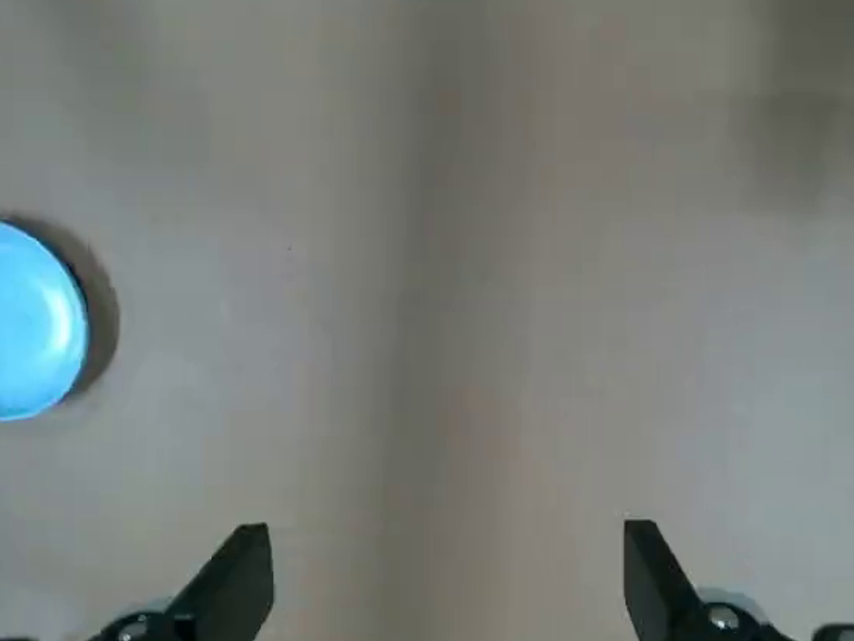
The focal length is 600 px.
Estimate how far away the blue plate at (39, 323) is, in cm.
58.9
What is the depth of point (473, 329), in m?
0.56
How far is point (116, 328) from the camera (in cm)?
59.7
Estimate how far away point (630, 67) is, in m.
0.52
